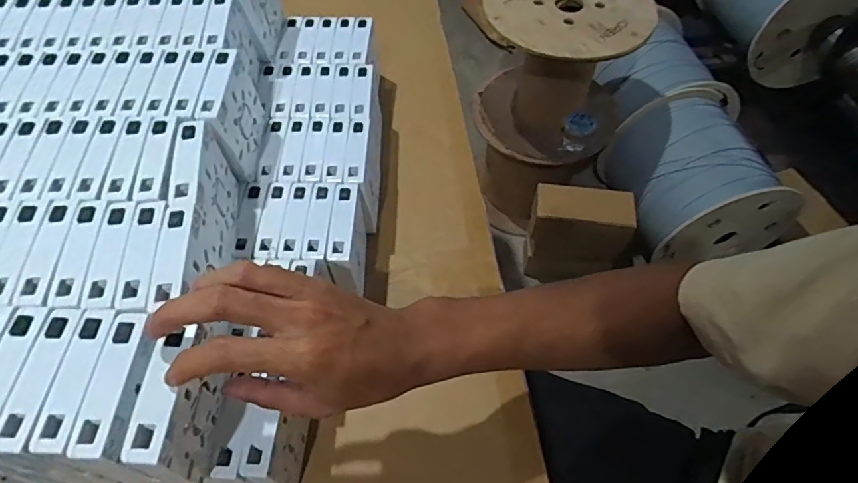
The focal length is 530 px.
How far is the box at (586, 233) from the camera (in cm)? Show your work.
Edge pixels: (527, 232), (635, 232)
Real size: about 26.0 cm
Apparent size = 635 - 527 = 108 px
Distance = focal length * real size / apparent size = 530 * 26.0 / 108 = 127.6 cm
